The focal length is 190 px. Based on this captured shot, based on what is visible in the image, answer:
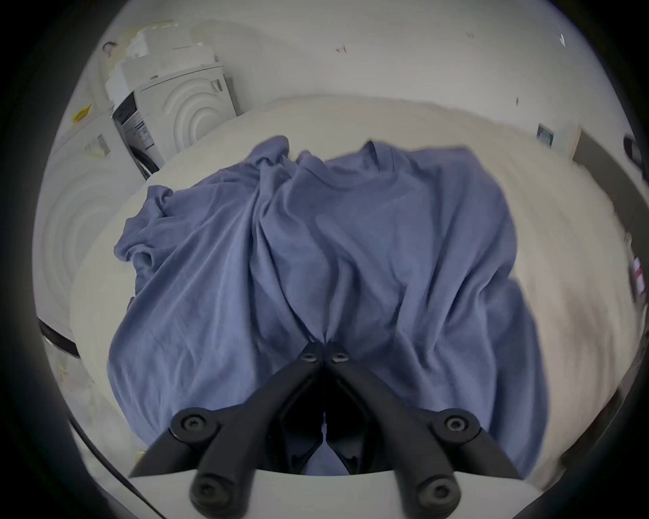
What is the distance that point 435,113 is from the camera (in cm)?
46.4

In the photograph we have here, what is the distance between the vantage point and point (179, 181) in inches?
13.72

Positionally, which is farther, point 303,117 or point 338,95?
point 338,95

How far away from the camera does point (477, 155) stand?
27.3 cm

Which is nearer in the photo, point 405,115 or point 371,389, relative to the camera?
point 371,389

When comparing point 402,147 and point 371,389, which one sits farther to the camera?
point 402,147

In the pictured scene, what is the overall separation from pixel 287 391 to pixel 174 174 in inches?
23.61

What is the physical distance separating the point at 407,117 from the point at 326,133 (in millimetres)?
268

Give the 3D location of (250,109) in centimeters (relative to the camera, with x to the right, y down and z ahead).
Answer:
(-44.9, -90.9, 86.7)

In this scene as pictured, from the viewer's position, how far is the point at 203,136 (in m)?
0.630

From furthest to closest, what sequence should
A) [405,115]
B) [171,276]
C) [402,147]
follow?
[405,115]
[402,147]
[171,276]

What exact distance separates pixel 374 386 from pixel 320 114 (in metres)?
0.652

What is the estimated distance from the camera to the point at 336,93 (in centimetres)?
75.1

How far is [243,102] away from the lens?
0.824 meters

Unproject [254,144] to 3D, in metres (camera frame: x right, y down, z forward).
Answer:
(-0.170, -0.277, 0.385)

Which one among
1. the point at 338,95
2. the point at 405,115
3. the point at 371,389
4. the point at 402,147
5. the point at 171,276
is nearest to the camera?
the point at 371,389

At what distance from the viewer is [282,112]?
0.587 m

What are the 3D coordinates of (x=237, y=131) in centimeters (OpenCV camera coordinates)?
(-29.5, -43.4, 50.9)

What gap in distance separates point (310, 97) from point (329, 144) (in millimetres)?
793

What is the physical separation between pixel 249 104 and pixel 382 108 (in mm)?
843

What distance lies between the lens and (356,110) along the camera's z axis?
1.550 feet

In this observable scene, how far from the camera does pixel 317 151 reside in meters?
0.302

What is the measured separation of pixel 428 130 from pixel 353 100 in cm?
45.8
